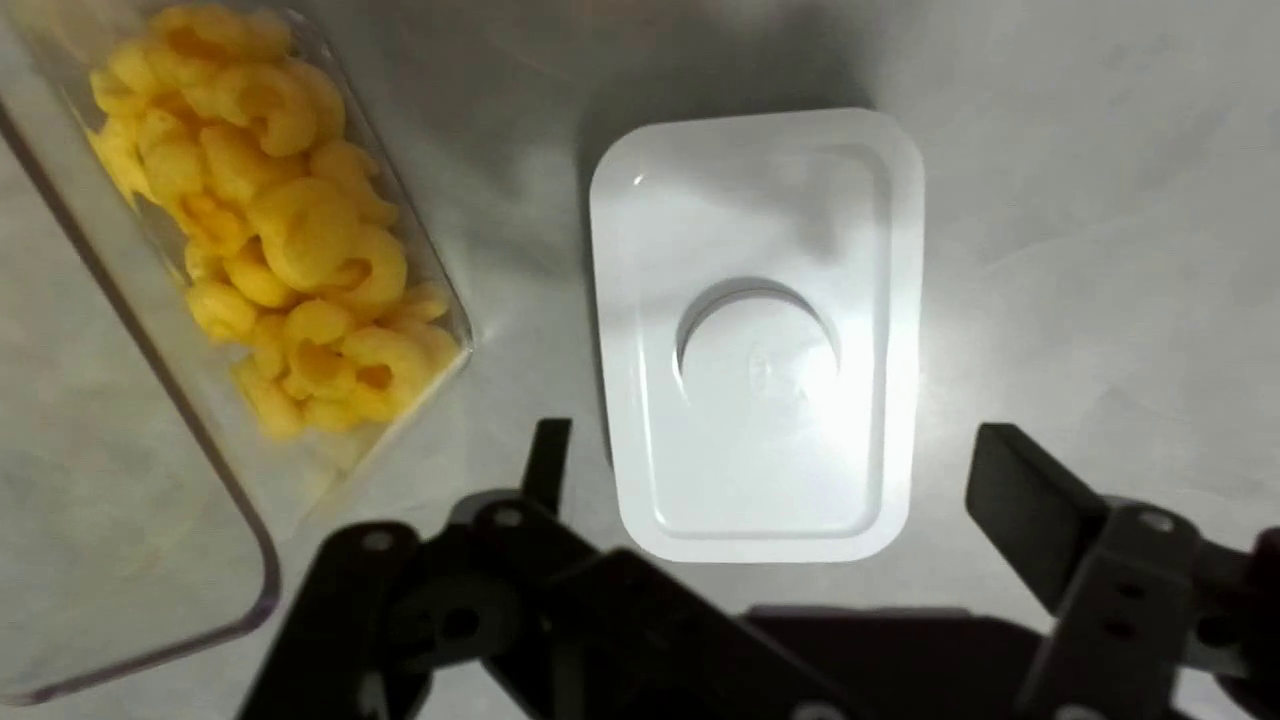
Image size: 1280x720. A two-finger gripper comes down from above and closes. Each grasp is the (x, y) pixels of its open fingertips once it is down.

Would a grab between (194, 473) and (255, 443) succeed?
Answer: Yes

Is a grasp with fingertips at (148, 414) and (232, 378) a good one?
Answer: Yes

